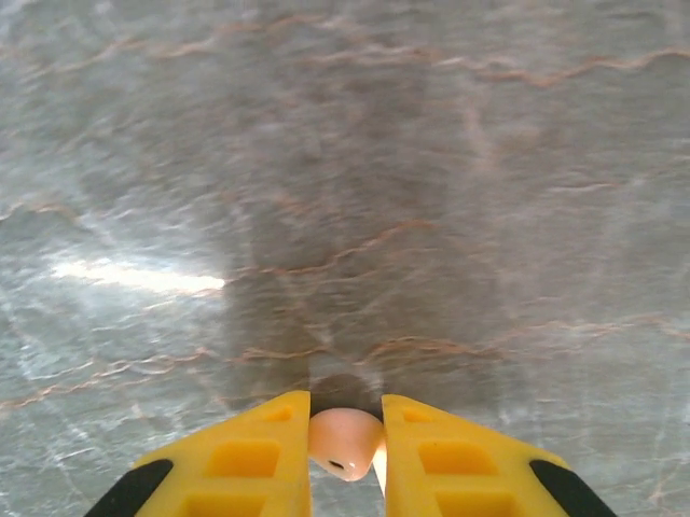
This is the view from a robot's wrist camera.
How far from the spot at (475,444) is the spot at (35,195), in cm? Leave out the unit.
8.6
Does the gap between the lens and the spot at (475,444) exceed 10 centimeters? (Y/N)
N.
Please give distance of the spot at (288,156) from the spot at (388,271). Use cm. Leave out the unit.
2.9
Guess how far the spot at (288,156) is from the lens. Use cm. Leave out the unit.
7.1
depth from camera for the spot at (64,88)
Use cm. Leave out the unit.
6.6
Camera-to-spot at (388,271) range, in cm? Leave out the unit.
8.1
